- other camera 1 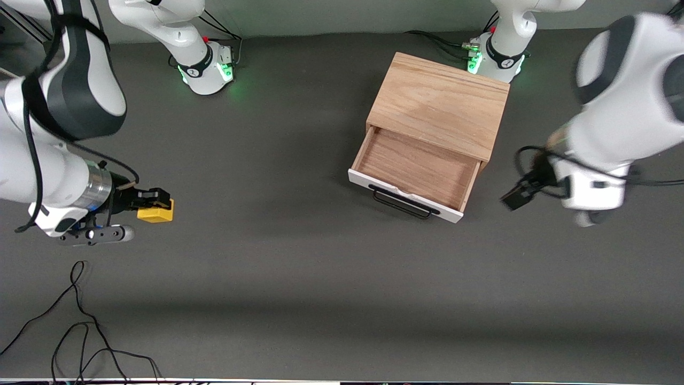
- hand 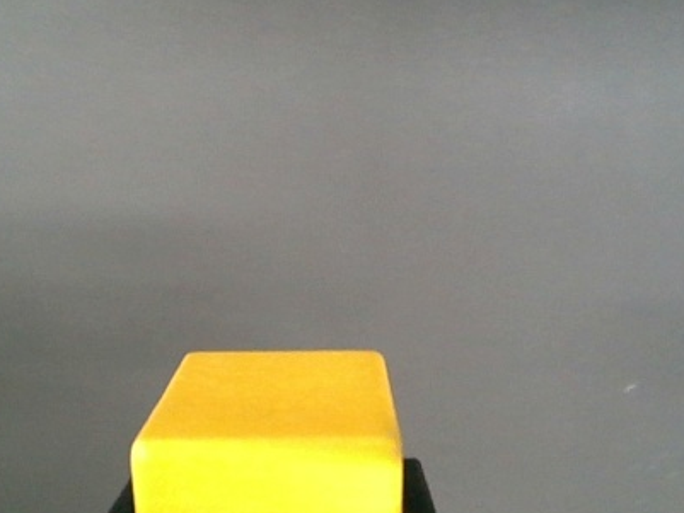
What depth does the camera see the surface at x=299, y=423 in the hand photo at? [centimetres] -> 12.4 cm
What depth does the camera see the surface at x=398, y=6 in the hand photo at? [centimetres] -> 44.9 cm
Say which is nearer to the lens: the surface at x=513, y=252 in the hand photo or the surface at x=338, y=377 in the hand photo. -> The surface at x=338, y=377 in the hand photo
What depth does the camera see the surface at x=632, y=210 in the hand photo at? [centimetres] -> 48.2 cm
